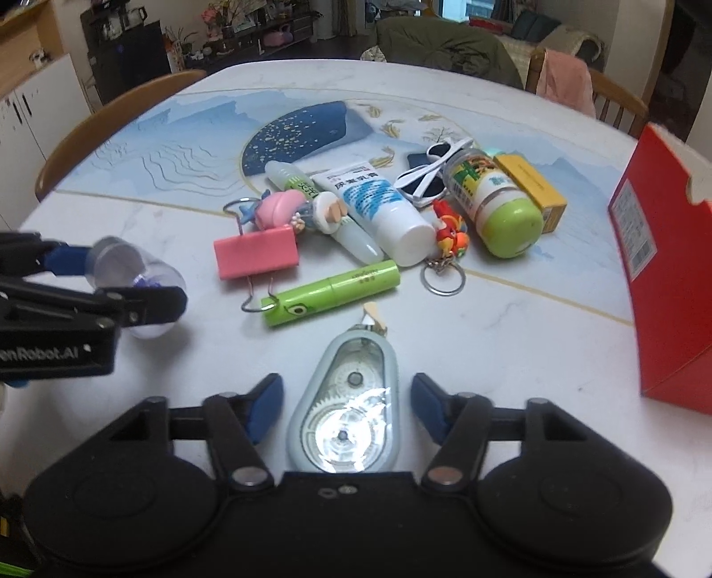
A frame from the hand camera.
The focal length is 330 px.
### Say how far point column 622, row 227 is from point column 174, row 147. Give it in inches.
About 19.6 in

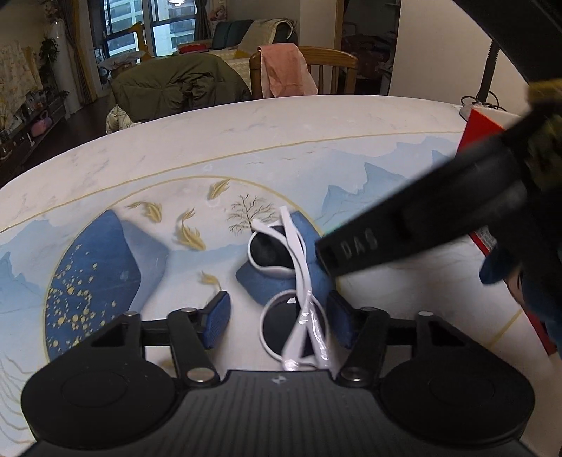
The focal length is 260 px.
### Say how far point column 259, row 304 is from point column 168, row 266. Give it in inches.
About 3.0 in

